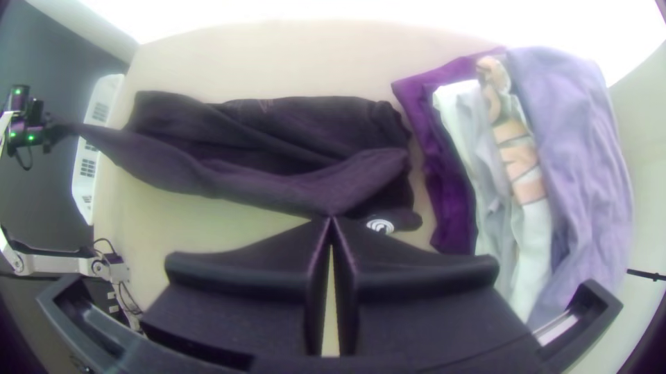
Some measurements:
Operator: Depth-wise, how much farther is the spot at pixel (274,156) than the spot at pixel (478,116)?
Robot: Around 14.4 cm deeper.
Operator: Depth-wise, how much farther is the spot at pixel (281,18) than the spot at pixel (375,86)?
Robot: Around 7.0 cm deeper.
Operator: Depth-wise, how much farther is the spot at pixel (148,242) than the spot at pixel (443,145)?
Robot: Around 13.7 cm deeper.
